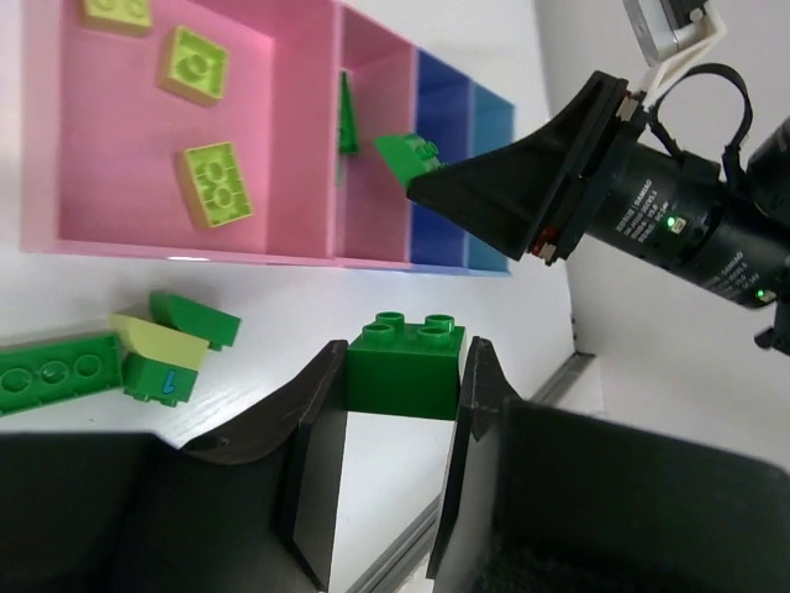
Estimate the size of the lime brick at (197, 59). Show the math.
Physical size ≈ 3.6 cm
Edges: (181, 95), (207, 39)
Size in pixels = √((207 − 181)² + (95 − 39)²) = 62 px
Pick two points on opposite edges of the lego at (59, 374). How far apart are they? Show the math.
Physical size ≈ 3.1 cm
Edges: (53, 342), (64, 401)
Size in pixels = √((64 − 53)² + (401 − 342)²) = 60 px
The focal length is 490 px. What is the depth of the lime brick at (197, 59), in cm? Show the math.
Distance from the camera = focal length × physical size ÷ size in pixels = 490 × 3.6 ÷ 62 = 28.5 cm
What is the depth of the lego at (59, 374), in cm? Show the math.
Distance from the camera = focal length × physical size ÷ size in pixels = 490 × 3.1 ÷ 60 = 25.3 cm
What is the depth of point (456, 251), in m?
0.418
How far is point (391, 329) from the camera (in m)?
0.140
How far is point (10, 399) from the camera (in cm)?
23.8
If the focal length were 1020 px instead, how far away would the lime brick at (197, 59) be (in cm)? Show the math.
Distance from the camera = focal length × physical size ÷ size in pixels = 1020 × 3.6 ÷ 62 = 59.2 cm
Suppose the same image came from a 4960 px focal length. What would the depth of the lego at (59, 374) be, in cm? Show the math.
Distance from the camera = focal length × physical size ÷ size in pixels = 4960 × 3.1 ÷ 60 = 256.3 cm
